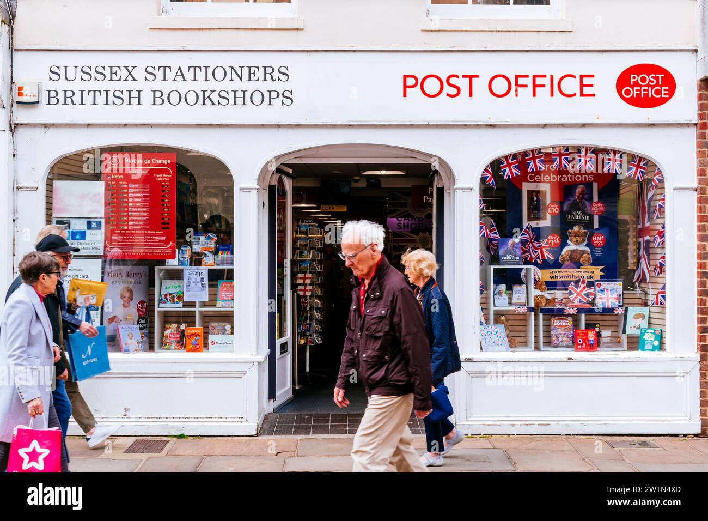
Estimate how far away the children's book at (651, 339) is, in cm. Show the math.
Opposite edges: (638, 339), (661, 339)
Real size ≈ 24.3 cm
Size in the image = 661 - 638 = 23 px
Focal length ≈ 600 px
Depth = focal length × real size / size in the image = 600 × 24.3 / 23 = 633.9 cm
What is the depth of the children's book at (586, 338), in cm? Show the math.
Opposite edges: (573, 340), (597, 340)
Real size ≈ 26.2 cm
Size in the image = 597 - 573 = 24 px
Depth = focal length × real size / size in the image = 600 × 26.2 / 24 = 655.0 cm
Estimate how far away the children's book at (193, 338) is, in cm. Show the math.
Opposite edges: (193, 327), (193, 352)
Real size ≈ 27.5 cm
Size in the image = 352 - 327 = 25 px
Depth = focal length × real size / size in the image = 600 × 27.5 / 25 = 660.0 cm
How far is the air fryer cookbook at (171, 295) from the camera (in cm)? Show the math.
Opposite edges: (170, 279), (170, 308)
Real size ≈ 30.8 cm
Size in the image = 308 - 279 = 29 px
Depth = focal length × real size / size in the image = 600 × 30.8 / 29 = 637.2 cm
